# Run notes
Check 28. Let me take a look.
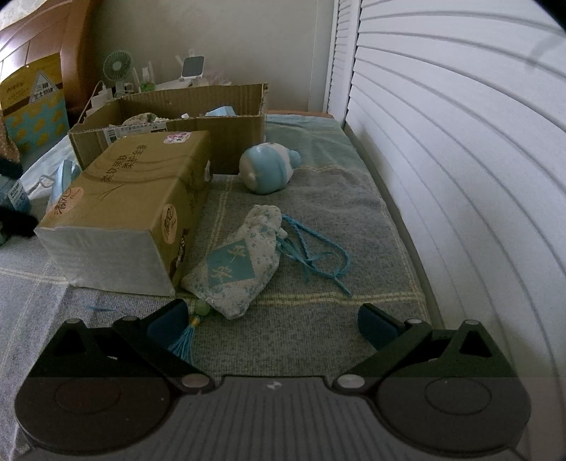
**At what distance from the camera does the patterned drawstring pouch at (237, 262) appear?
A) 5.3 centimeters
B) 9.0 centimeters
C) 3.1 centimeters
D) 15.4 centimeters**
D

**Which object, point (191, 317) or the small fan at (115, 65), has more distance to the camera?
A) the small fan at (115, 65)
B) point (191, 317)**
A

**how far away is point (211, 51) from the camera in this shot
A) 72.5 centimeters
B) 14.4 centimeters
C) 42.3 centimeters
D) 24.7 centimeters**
A

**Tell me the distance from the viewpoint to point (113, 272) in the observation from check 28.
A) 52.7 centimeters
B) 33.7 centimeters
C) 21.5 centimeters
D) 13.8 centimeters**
D

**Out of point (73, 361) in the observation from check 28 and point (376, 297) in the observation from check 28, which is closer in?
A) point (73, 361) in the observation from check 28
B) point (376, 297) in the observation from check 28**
A

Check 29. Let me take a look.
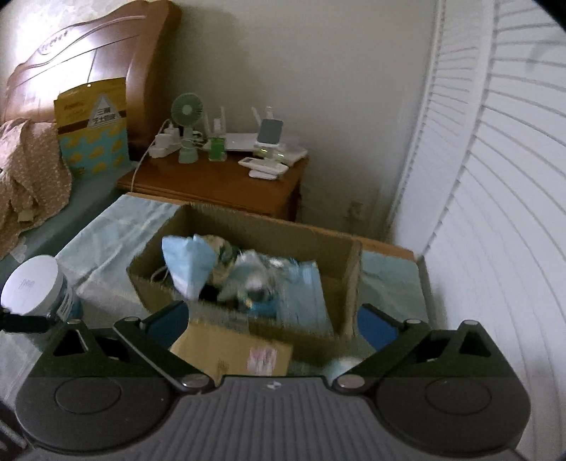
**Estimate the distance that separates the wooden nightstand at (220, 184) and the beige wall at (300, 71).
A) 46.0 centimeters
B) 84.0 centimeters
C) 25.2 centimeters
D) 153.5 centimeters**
A

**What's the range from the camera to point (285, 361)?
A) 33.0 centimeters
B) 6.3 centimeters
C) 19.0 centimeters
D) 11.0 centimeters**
C

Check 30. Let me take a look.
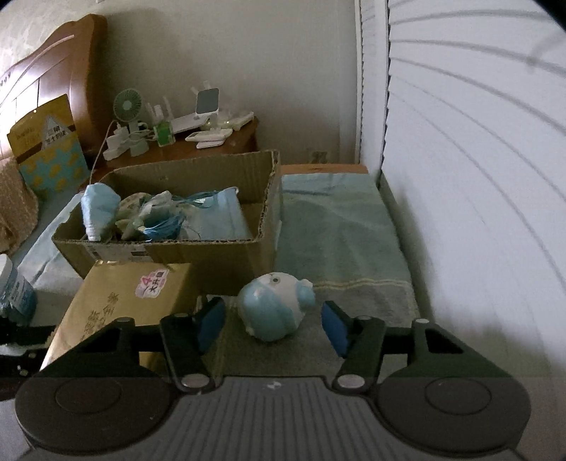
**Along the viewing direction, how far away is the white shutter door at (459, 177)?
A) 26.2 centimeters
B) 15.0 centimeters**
B

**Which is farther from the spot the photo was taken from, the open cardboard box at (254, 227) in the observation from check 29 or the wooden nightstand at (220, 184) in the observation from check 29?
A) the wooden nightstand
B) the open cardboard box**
A

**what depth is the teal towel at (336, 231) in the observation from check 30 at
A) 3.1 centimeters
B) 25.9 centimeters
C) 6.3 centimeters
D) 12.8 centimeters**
B

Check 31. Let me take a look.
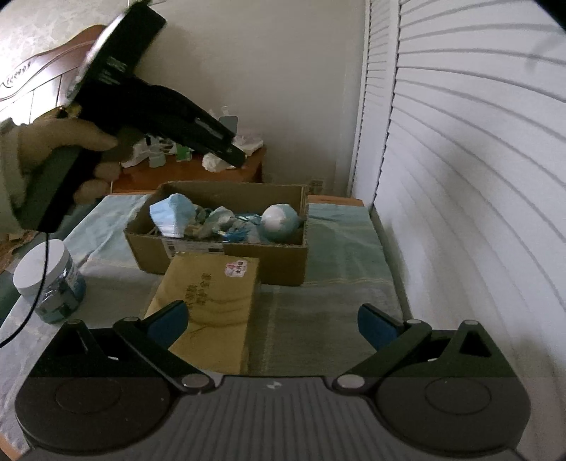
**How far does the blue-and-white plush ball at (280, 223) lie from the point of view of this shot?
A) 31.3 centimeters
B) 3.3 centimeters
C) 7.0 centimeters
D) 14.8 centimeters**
A

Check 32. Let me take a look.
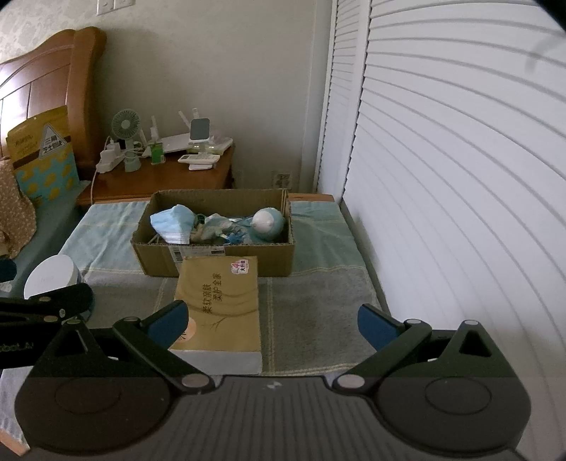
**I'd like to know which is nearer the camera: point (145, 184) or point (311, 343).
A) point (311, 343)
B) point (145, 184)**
A

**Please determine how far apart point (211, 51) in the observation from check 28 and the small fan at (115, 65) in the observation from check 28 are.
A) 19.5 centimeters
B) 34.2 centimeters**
B

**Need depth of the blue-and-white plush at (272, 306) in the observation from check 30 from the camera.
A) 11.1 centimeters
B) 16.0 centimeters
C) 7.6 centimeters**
B

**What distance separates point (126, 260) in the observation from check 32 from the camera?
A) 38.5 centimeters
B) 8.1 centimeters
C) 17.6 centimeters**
A

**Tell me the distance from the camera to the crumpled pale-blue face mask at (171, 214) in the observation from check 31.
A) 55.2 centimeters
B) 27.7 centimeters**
B

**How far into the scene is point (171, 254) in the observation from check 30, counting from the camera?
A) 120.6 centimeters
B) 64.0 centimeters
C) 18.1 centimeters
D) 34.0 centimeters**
C

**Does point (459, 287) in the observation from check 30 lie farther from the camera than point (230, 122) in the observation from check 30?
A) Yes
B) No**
B

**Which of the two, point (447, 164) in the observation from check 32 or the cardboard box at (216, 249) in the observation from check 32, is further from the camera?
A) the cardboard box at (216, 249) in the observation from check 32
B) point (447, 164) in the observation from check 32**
A

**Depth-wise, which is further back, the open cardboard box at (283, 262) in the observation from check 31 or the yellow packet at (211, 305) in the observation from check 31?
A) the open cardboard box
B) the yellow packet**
A

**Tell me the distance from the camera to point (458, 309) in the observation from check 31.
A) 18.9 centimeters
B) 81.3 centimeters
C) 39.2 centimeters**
A

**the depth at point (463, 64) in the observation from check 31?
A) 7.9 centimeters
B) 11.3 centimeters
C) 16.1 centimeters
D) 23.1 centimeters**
C

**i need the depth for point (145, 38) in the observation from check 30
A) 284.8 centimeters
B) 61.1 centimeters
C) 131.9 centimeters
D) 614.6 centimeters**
B

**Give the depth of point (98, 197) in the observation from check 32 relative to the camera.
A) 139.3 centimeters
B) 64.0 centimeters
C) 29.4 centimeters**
B

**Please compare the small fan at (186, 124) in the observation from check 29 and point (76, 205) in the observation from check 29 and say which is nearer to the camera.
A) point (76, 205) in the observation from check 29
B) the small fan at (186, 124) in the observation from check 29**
A

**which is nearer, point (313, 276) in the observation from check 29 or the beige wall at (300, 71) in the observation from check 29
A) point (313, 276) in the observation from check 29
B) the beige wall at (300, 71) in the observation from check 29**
A

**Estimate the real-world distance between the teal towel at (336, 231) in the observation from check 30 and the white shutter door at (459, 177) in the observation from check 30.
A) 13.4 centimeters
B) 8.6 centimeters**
A

